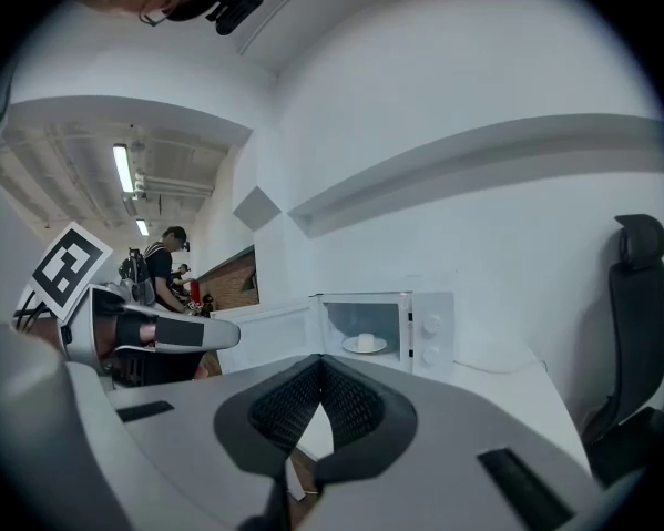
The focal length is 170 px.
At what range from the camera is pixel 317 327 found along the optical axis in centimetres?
56.9

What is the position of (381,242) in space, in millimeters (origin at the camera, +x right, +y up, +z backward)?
(226, 106, -739)

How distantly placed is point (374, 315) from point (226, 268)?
7.355ft

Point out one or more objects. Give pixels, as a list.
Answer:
- person [161, 264]

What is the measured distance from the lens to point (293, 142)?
2.872 ft

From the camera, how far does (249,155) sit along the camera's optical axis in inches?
35.16

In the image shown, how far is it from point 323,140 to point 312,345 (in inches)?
36.39

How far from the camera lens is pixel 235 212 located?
1031 millimetres

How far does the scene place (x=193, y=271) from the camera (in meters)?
3.569

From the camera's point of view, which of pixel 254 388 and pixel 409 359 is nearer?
pixel 254 388

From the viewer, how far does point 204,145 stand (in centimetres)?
175.3

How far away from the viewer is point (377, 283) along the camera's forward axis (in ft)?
2.481

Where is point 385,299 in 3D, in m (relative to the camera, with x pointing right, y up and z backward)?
(0.145, -0.093, -0.439)

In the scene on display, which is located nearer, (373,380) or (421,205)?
(373,380)

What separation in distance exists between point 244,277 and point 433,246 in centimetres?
180.4

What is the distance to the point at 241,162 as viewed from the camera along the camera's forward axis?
3.241 feet

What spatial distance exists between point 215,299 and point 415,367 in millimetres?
3356

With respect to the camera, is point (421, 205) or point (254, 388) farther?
point (421, 205)
